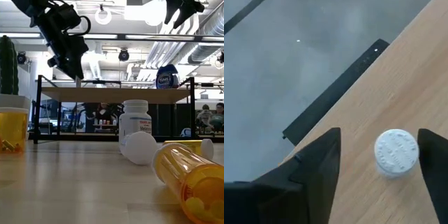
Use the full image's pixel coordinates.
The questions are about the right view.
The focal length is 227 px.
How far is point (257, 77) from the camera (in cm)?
134.6
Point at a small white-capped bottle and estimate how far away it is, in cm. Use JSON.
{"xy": [396, 151], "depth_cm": 9.0}
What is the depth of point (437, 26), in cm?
19.1
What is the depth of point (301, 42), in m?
1.409
